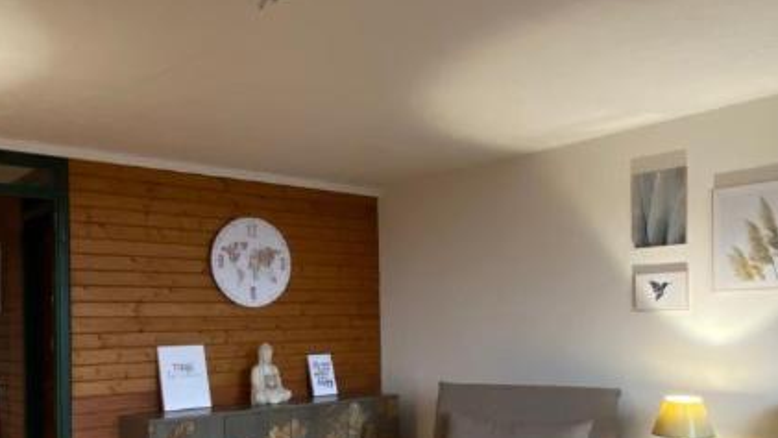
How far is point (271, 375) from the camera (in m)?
4.789
